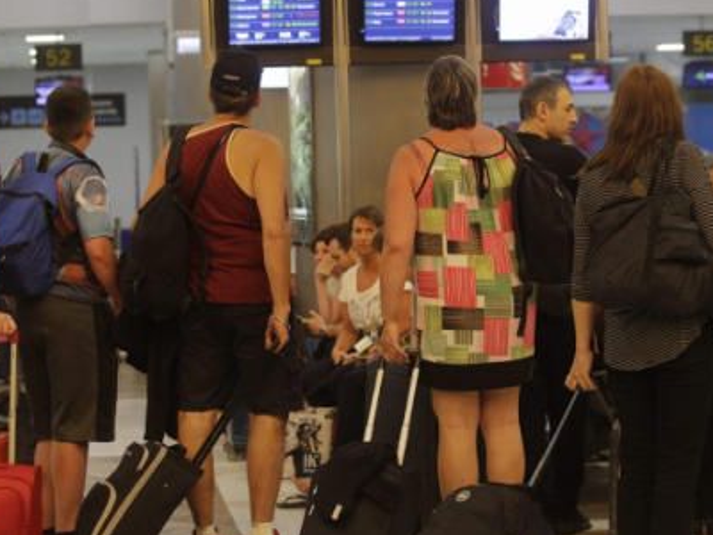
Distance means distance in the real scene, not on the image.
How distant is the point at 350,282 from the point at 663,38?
2422cm

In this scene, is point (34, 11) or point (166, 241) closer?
point (166, 241)

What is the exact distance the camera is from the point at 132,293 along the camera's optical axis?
19.8 feet

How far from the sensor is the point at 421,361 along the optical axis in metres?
5.55

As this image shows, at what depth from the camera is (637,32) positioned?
2970cm

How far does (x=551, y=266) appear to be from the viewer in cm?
557

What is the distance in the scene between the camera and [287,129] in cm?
1297

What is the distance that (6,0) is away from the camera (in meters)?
22.8

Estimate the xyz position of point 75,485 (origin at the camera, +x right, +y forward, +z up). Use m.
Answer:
(-0.94, 6.38, -0.73)

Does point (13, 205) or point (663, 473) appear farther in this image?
point (13, 205)

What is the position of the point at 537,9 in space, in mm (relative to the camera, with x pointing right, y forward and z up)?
(852, 8920, 1213)

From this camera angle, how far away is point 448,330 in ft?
18.0

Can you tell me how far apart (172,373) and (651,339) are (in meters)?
1.91

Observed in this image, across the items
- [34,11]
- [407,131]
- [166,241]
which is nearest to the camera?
[166,241]

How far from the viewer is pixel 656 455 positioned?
5055 millimetres

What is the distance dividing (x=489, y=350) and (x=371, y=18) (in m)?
3.72

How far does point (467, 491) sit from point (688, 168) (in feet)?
3.40

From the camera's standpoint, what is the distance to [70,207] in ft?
20.3

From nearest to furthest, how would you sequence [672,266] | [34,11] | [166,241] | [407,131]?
[672,266] < [166,241] < [407,131] < [34,11]

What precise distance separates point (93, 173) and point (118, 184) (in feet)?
97.7

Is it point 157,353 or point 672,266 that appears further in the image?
point 157,353

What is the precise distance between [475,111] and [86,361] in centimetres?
159

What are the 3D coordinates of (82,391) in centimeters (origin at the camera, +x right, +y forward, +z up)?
(-90, 625, -41)
